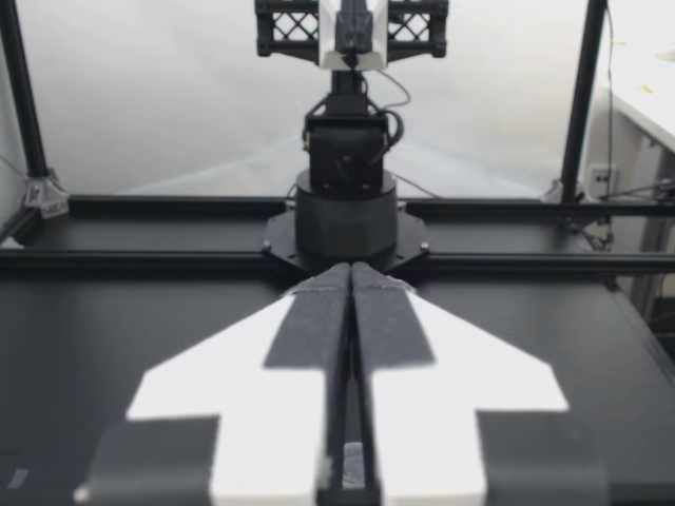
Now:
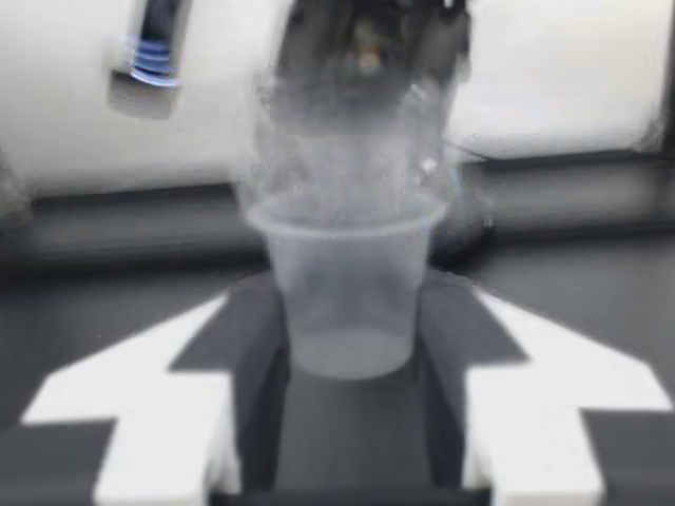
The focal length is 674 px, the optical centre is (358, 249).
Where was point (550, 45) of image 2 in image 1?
[482, 143]
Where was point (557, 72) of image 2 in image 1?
[487, 163]
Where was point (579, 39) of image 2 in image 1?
[504, 140]
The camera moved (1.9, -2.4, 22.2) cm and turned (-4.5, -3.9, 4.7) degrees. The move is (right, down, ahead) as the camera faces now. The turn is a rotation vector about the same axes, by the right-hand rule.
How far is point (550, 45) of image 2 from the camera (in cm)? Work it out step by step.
Same point in image 1: (482, 143)
Lens distortion: small
Corrected for the turn = (482, 143) rotated by (4.5, 3.9, -4.7) degrees = (521, 74)
Disparity in x = 521 - 550 = -29 px
Pixels from centre = 521 - 358 = 163 px
Depth = (focal length × move right - pixels from centre × move ahead) / disparity = (674 × 1.9 - 163 × 22.2) / (-29) = (1280.6 - 3618.6) / (-29) = -2338 / (-29) = 80.6 cm
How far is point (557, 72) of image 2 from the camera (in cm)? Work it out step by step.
Same point in image 1: (487, 163)
Lens distortion: small
Corrected for the turn = (487, 163) rotated by (4.5, 3.9, -4.7) degrees = (527, 94)
Disparity in x = 527 - 557 = -30 px
Pixels from centre = 527 - 358 = 169 px
Depth = (focal length × move right - pixels from centre × move ahead) / disparity = (674 × 1.9 - 169 × 22.2) / (-30) = (1280.6 - 3751.8) / (-30) = -2471.2 / (-30) = 82.4 cm
